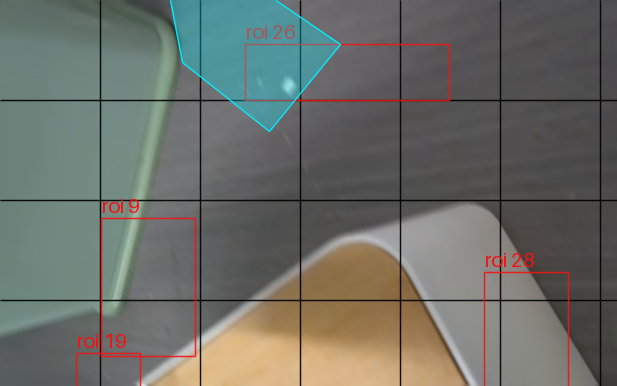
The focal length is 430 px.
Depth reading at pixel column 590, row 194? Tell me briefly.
Looks like 14.5cm.
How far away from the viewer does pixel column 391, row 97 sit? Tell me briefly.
Estimated at 19.4cm.
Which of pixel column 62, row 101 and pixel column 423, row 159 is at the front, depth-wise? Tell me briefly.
Looks like pixel column 423, row 159.
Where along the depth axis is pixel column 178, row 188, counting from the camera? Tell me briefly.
28.8cm or so.
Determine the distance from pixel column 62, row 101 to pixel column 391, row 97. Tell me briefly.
It's about 17.2cm.
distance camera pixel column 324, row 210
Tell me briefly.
Close to 22.0cm.
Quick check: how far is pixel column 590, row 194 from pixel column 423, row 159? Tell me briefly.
I get 6.8cm.
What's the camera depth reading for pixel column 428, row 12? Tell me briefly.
About 18.1cm.
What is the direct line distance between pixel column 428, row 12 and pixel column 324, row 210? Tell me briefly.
~10.0cm
